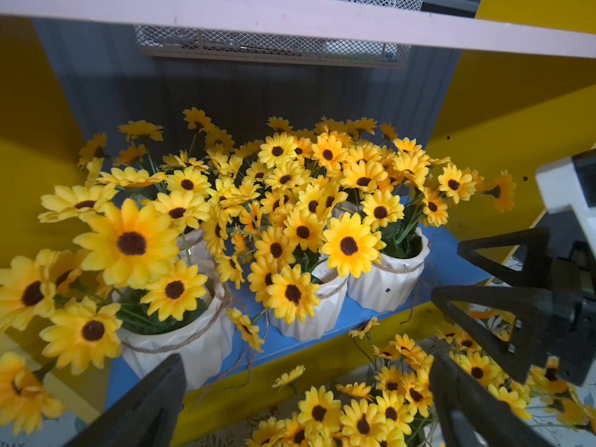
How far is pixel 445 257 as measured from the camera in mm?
378

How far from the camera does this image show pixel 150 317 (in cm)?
18.6

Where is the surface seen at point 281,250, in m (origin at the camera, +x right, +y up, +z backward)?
(-0.013, -0.021, -0.207)

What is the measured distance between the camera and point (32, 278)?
0.125 meters

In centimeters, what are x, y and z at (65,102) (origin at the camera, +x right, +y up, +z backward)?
(-21.2, 10.4, -23.7)

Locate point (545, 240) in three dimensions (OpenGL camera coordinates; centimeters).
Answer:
(22.9, -1.5, -22.3)

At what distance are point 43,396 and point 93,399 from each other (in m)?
0.114

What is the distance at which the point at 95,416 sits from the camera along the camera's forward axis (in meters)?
0.207

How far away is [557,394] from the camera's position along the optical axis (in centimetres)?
25.4

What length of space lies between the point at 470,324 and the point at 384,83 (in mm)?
521

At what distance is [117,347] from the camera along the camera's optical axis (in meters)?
0.138

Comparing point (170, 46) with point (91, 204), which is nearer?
point (91, 204)

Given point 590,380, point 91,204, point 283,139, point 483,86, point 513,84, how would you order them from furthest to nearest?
1. point 590,380
2. point 483,86
3. point 513,84
4. point 283,139
5. point 91,204

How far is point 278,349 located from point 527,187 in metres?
0.360

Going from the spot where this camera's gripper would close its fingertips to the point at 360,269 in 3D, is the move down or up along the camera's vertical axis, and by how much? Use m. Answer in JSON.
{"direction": "up", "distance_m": 0.024}

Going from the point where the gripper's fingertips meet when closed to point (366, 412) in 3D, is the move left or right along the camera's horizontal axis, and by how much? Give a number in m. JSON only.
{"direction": "right", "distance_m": 0.055}

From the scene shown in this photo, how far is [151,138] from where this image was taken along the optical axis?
0.877 ft

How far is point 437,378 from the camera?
0.087 meters

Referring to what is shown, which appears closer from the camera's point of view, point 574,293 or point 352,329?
point 574,293

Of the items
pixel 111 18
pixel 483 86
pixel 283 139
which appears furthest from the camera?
pixel 483 86

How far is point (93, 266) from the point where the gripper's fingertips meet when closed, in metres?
0.092

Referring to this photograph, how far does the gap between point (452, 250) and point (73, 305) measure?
1.459 ft

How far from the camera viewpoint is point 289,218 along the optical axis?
200 mm

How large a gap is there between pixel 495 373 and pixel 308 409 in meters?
0.204

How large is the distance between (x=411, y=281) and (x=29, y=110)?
357 mm

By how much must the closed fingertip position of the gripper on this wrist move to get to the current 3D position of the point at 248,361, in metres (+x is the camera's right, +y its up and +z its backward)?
(-0.051, -0.077, -0.153)
